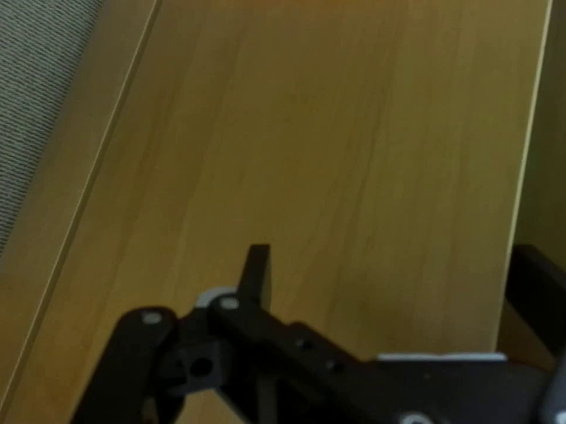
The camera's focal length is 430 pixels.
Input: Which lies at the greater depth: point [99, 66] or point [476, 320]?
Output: point [99, 66]
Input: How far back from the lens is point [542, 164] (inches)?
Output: 6.6 inches
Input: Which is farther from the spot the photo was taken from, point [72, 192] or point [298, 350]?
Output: point [72, 192]
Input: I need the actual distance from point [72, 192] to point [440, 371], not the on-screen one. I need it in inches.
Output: 19.6 inches
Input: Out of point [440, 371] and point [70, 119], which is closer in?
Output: point [440, 371]
